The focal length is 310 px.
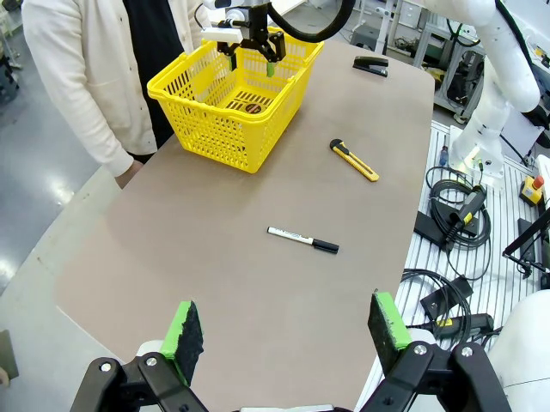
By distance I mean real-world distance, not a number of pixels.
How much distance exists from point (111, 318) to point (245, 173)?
0.40 meters

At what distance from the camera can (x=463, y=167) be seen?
2.910 ft

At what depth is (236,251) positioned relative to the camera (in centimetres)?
56.1

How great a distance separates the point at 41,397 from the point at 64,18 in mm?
1664

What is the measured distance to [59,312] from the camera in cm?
130.8

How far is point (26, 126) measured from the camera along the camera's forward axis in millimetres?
2093

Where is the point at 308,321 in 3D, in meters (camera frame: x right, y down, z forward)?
(0.059, 0.186, 0.493)

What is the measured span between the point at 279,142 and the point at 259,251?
282mm

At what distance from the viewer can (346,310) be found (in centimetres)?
50.5

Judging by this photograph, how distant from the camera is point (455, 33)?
63.44 inches

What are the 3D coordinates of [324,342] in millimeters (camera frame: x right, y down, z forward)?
(83, 217, 474)

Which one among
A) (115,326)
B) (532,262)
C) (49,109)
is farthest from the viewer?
(49,109)

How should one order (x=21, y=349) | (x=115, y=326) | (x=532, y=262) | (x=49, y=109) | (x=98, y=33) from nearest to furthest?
1. (x=115, y=326)
2. (x=98, y=33)
3. (x=532, y=262)
4. (x=21, y=349)
5. (x=49, y=109)

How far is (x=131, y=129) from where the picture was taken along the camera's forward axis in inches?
28.84

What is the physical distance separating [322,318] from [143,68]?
67.9 cm

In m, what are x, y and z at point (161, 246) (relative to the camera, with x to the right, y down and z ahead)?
(-0.210, 0.070, 0.558)

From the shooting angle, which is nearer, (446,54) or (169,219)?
(169,219)

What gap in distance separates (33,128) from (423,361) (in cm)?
302.4

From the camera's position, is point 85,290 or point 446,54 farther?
point 446,54

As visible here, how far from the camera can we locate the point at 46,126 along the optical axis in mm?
2086

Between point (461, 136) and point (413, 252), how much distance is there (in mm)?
484

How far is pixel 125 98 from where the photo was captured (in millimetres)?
659

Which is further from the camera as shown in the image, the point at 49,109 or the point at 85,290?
the point at 49,109
